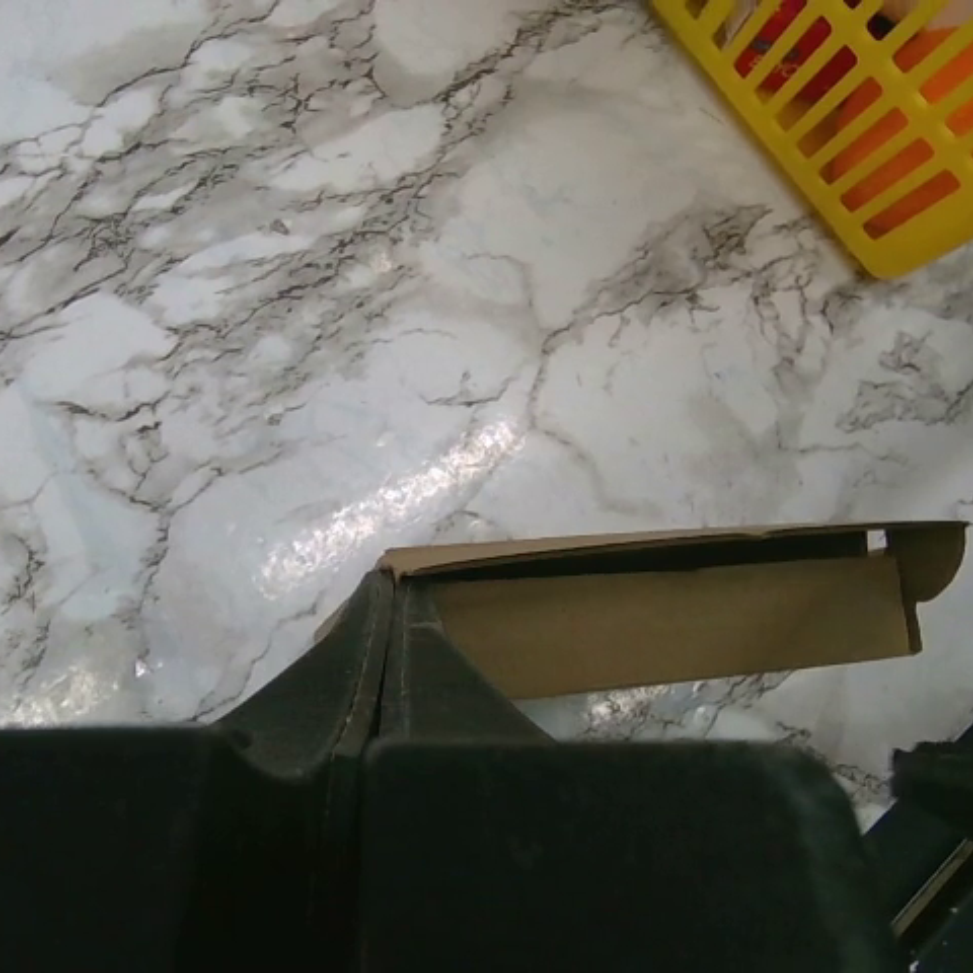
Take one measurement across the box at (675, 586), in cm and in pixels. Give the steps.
Physical span ≈ 3.1 cm
Edges: (672, 534), (681, 681)
Span in pixels = √((681 - 672)² + (681 - 534)²) = 147 px
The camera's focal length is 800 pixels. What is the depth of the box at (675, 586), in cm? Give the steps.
Distance from the camera = focal length · physical span / span in pixels = 800 · 3.1 / 147 = 16.9 cm
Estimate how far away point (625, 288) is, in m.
0.30
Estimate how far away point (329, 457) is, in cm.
24.8
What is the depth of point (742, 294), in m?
0.32
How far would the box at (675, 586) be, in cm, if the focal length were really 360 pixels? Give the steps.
Distance from the camera = focal length · physical span / span in pixels = 360 · 3.1 / 147 = 7.6 cm
